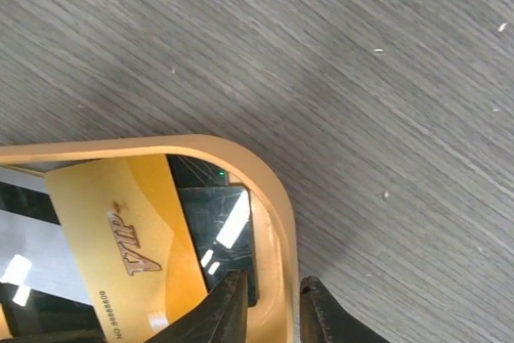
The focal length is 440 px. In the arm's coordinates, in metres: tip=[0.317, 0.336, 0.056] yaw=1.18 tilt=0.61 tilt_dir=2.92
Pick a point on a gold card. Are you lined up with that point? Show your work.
Gold card: at (115, 200)
Spot straight below the gripper: (282, 253)
Gap right in the picture ≈ -0.067 m
Gap up in the picture ≈ 0.022 m
Picture right, in the arm's axes = (cos(yaw), sin(yaw)) = (cos(1.18), sin(1.18)) = (0.381, 0.925)
Picture up, in the arm's axes = (-sin(yaw), cos(yaw)) = (-0.925, 0.381)
Move = gap right × picture right + gap up × picture up = -0.067 × (0.381, 0.925) + 0.022 × (-0.925, 0.381) = (-0.046, -0.054) m
Target = tip + move = (0.317, 0.336) + (-0.046, -0.054) = (0.271, 0.282) m
Length of the move = √((-0.046)² + (-0.054)²) = 0.071 m
Lined up (within 0.02 m)? 0.071 ≥ 0.02, so no
